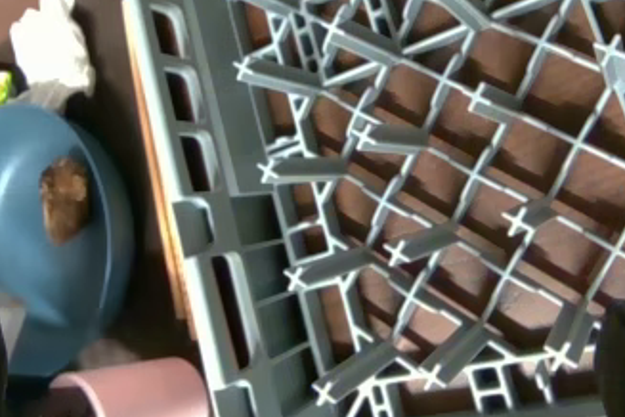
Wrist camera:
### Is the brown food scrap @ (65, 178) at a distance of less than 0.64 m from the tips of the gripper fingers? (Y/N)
Y

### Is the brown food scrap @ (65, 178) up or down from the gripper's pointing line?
down

